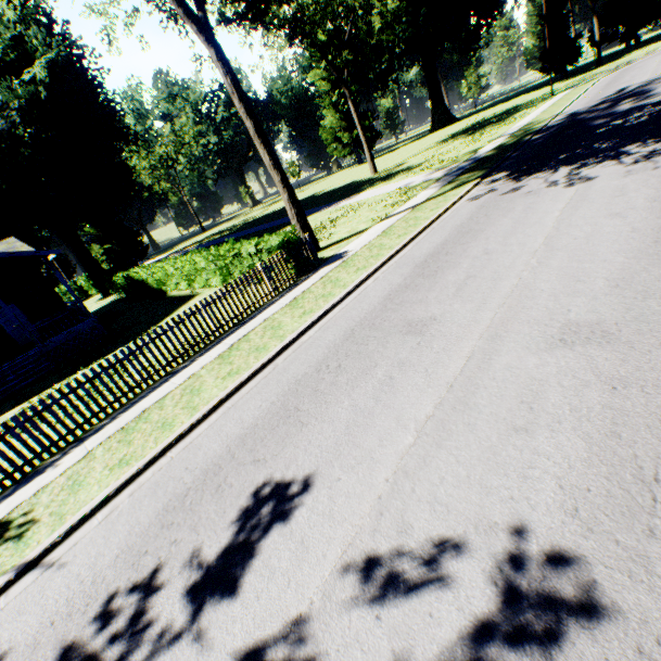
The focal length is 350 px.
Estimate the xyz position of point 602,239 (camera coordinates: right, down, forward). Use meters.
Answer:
(5.54, -1.85, 6.97)

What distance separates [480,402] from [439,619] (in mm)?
2528

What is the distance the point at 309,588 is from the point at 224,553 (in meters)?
1.31

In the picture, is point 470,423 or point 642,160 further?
point 642,160

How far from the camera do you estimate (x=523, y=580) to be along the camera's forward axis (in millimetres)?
2788

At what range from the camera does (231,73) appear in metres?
13.0

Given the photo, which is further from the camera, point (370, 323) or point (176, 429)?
point (370, 323)

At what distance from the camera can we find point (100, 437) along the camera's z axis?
7.94 meters

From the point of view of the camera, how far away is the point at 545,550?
290 centimetres

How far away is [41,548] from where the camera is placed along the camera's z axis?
539 cm

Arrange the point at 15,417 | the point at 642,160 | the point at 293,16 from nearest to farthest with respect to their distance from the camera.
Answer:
the point at 15,417, the point at 642,160, the point at 293,16

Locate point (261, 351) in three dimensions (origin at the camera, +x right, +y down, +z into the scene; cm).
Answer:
(-171, 51, 861)

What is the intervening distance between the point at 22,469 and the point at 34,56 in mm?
29452

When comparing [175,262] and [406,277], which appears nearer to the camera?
[406,277]

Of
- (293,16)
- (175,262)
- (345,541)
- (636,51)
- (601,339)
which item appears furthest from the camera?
(636,51)

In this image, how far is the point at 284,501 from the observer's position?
4.44 meters

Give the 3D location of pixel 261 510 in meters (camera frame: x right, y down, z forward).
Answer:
(-0.89, 2.32, 4.48)

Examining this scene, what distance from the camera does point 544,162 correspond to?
14.2m

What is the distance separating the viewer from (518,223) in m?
9.55

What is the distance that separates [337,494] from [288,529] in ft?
2.25

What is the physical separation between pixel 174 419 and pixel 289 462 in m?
3.52

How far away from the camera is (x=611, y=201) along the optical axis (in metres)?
8.36

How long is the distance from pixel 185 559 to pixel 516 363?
509 cm
